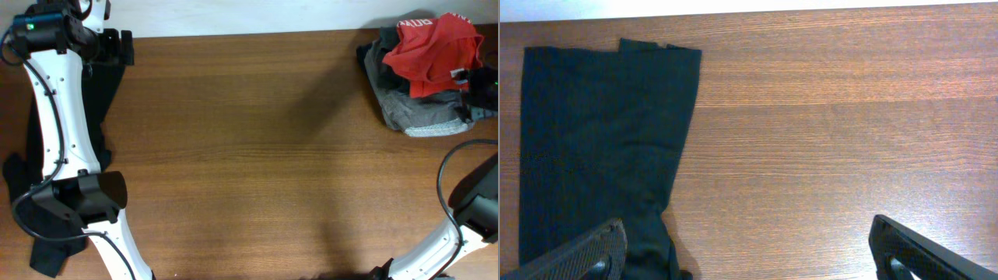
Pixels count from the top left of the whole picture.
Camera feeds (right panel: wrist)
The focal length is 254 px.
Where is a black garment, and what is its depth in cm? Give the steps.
Position in the image: (594, 140)
Endpoints: (520, 155), (678, 161)
Size in the image = √((678 − 520)² + (161 − 155)²) = 158 px
True size ≈ 23.1 cm
Distance from the camera = focal length × true size ÷ size in the image = 254 × 23.1 ÷ 158 = 37.1 cm
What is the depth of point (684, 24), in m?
0.388
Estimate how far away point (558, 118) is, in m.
0.367
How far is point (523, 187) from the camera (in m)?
0.358
